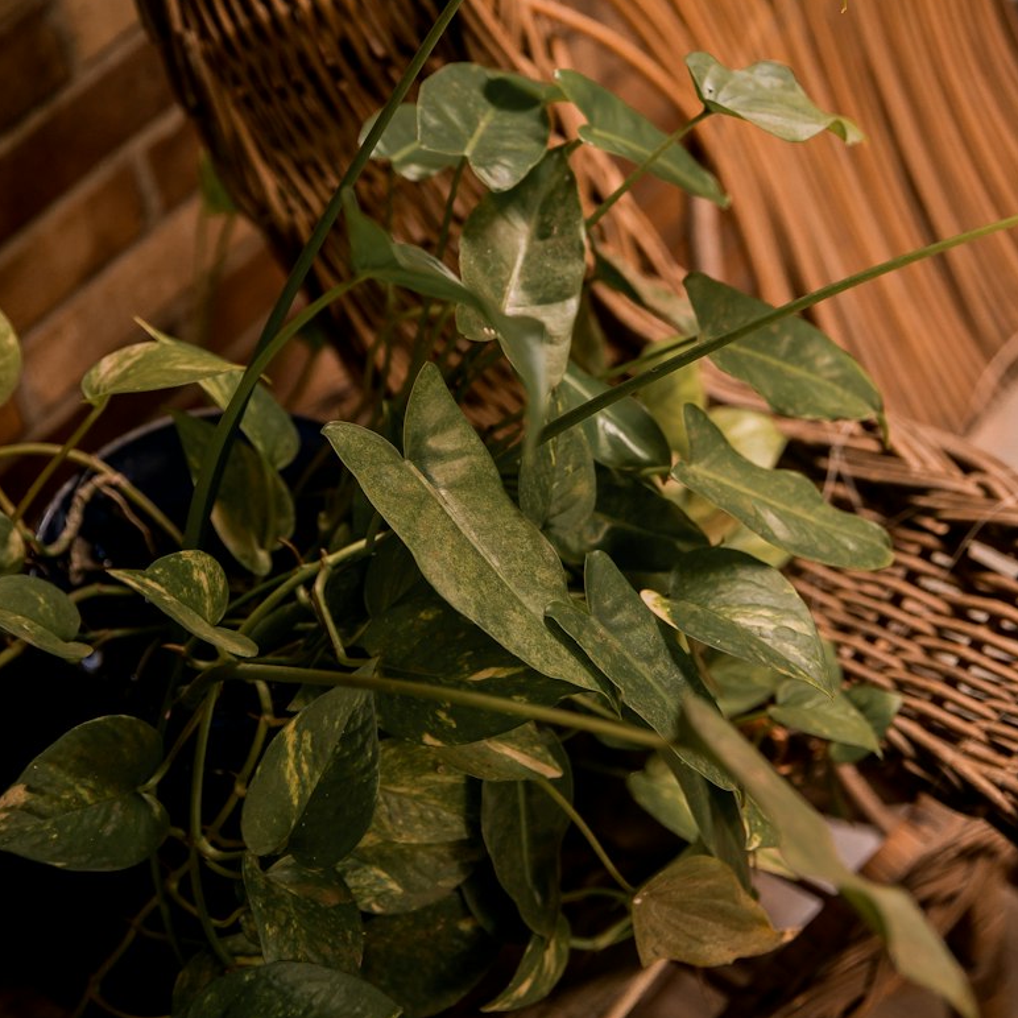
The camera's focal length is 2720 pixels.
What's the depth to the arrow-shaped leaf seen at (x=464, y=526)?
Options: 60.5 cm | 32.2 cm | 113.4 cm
113.4 cm
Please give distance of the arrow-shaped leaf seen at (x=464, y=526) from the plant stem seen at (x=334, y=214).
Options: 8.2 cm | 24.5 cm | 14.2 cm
14.2 cm
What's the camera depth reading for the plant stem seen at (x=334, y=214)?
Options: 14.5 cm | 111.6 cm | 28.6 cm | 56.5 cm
111.6 cm
